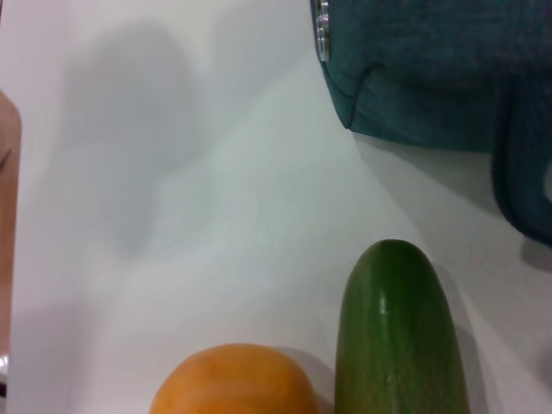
Camera distance of the spot at (90, 363) (inches)?
about 10.6 in

Depth to the spot at (498, 290), please. Use inches.
about 9.6 in

Distance from the spot at (90, 363) to the spot at (494, 320) (inches)?
about 7.8 in

Would you say the spot at (494, 320) is behind the spot at (112, 320), depth-wise, from the camera's view? Reply YES or NO.
NO

